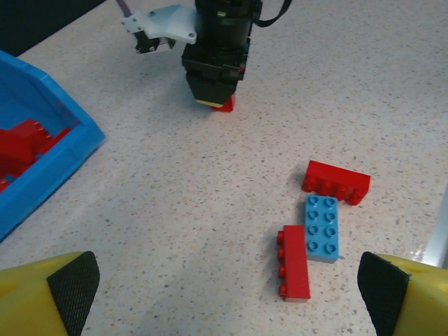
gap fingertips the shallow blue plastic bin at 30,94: 38cm
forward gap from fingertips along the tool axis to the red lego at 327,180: 18cm
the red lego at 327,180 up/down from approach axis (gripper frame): Down by 7cm
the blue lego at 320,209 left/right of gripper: Right
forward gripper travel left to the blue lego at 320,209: 16cm
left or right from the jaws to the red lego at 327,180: Right
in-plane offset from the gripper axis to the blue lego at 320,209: Right by 9cm, down by 9cm
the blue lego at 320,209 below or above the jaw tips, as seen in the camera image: Above
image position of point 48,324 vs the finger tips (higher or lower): Lower
